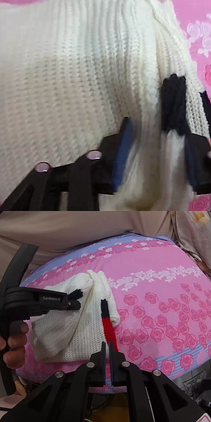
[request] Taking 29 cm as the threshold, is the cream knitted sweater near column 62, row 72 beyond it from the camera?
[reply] No.
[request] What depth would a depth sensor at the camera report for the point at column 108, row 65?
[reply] 13.1 cm.
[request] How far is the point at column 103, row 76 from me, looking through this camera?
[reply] 13.3 cm.
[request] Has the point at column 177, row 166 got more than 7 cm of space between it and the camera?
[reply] Yes.
